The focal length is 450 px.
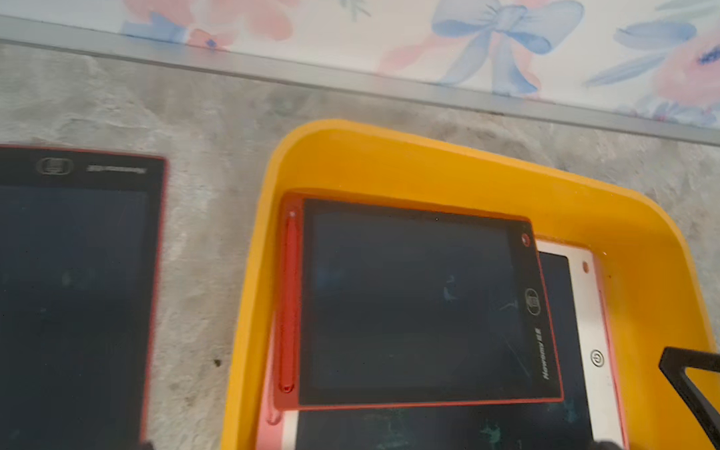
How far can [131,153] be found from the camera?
13.17 inches

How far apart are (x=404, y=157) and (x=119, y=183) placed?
206 mm

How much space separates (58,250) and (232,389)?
0.159m

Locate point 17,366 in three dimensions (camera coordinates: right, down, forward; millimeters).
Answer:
(-201, 77, 273)

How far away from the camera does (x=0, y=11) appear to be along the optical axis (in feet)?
1.184

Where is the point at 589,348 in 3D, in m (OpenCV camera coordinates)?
(0.194, 0.097, 0.376)

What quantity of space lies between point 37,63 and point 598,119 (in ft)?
1.820

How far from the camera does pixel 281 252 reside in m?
0.331

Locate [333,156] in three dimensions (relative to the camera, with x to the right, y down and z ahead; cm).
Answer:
(-2.0, -4.8, 33.3)

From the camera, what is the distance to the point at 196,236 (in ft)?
1.086

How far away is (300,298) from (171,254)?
96mm

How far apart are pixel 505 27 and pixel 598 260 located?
0.222 m

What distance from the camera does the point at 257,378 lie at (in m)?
0.282

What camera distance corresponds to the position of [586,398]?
0.360 meters

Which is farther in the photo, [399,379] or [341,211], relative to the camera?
[341,211]

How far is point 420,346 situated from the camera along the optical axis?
336mm

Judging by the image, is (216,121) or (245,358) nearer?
(245,358)

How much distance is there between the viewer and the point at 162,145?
34.6cm

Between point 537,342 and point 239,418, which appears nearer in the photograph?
point 239,418

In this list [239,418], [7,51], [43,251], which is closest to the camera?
[239,418]

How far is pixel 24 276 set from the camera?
0.290 meters

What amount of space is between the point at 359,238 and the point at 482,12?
0.224 m

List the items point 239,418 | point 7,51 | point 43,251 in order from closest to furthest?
point 239,418, point 43,251, point 7,51
